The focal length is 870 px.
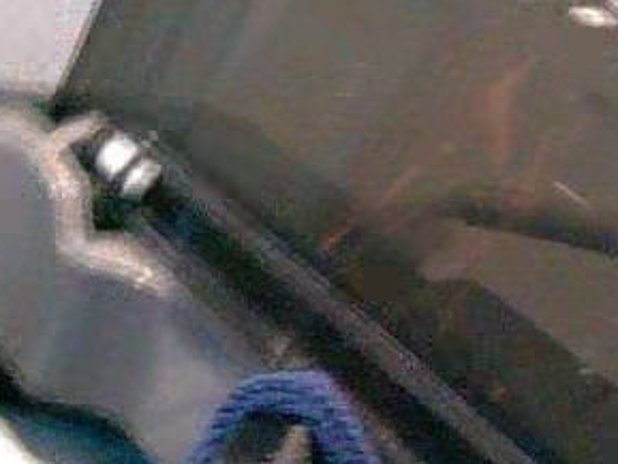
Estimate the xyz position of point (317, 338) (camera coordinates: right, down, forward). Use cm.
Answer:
(0.3, 3.4, 27.4)

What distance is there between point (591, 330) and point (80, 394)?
19.1 cm

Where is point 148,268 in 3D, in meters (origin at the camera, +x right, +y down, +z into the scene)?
(-0.055, 0.013, 0.309)

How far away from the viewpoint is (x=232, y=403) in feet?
0.31

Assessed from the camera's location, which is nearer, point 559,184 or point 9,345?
point 559,184

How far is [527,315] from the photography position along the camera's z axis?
25.3 centimetres

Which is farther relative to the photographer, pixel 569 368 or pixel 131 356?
pixel 131 356

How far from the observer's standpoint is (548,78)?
246 mm

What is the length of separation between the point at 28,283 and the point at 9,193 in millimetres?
33

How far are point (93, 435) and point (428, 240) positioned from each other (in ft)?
0.50

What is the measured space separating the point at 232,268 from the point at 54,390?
0.295 feet

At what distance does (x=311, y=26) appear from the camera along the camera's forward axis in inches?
11.94

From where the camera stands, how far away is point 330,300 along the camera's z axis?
280 millimetres

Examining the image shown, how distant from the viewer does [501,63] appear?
256 millimetres

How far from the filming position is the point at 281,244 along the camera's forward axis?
0.985ft

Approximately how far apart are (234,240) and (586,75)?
132 millimetres

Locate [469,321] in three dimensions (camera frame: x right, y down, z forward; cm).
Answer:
(5.0, 2.8, 26.6)

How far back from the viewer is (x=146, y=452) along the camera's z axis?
30.9 cm

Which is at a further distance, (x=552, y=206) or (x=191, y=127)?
(x=191, y=127)

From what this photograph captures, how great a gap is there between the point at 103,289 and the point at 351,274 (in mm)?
88

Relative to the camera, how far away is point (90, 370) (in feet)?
1.06
